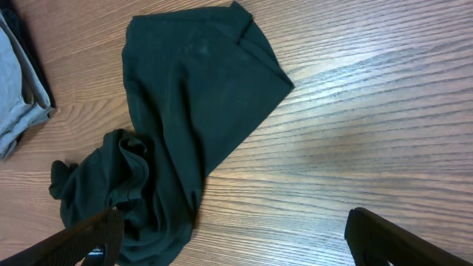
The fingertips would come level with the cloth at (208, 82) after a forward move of 22.7 cm.
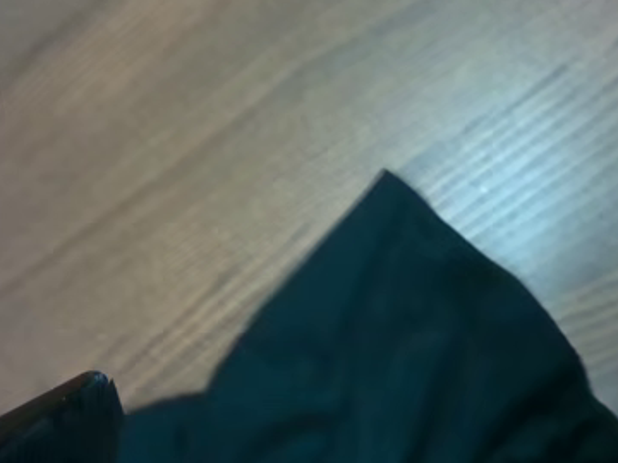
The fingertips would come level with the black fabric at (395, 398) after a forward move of 19.8 cm.
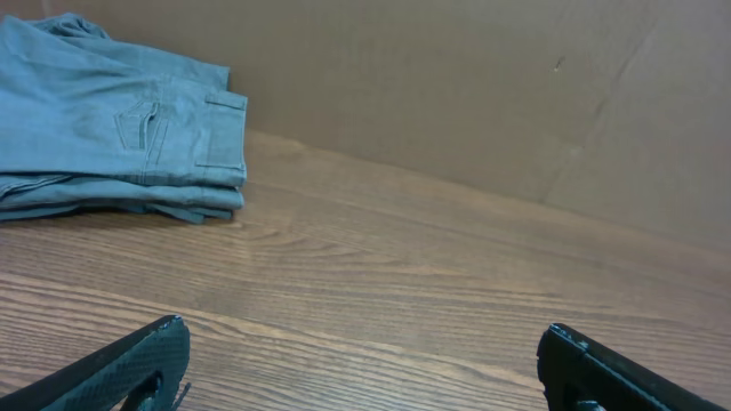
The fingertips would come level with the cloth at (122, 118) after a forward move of 31.2 cm.
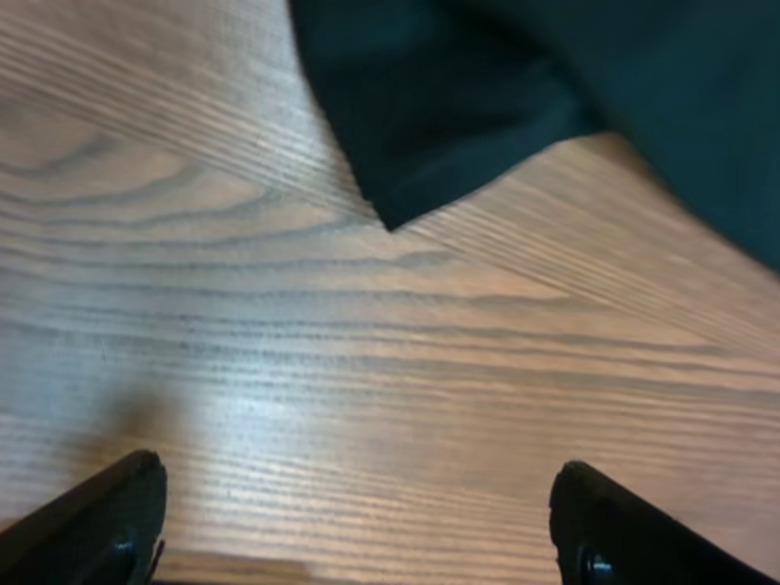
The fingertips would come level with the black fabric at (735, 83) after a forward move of 18.0 cm.
